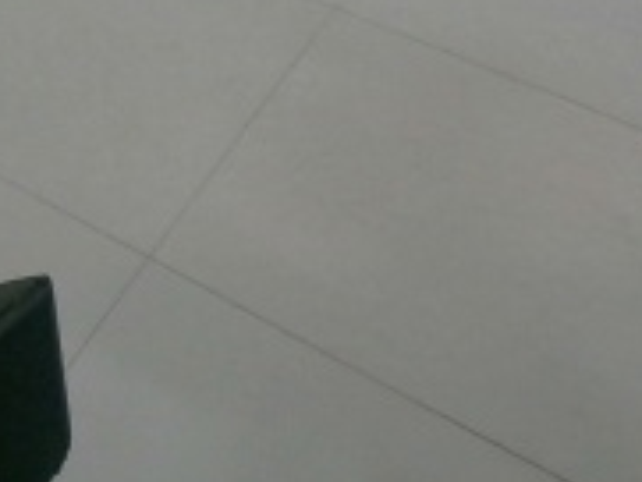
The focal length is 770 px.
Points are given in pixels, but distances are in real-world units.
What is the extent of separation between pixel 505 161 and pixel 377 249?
0.137ft

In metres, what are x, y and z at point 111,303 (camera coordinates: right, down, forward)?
(-0.052, 0.016, 0.196)

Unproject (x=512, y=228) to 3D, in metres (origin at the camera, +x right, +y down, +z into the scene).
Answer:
(0.048, -0.003, 0.192)

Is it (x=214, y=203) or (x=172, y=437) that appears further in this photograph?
(x=214, y=203)

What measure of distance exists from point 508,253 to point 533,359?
28 mm

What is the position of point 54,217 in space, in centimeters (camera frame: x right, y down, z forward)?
(-7.0, -0.6, 20.9)

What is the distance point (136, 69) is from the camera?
0.750 ft

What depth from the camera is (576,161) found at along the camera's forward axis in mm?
199

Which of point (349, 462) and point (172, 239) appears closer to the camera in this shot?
point (349, 462)

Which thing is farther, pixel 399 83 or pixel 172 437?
pixel 399 83

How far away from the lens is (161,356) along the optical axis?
18.8cm

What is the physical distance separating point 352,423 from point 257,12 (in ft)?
0.417

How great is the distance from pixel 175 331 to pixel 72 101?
0.262 feet

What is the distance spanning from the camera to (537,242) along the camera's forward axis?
0.622ft

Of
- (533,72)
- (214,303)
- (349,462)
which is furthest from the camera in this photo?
(533,72)

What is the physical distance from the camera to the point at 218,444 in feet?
0.579

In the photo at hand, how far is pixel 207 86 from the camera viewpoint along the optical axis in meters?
0.223

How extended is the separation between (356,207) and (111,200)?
0.215 feet

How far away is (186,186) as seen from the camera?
209 mm

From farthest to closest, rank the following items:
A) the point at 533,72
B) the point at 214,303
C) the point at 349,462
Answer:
the point at 533,72
the point at 214,303
the point at 349,462

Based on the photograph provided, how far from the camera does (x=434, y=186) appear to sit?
0.200m

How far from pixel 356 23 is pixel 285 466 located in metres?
0.128

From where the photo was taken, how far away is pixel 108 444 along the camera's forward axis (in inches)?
7.07
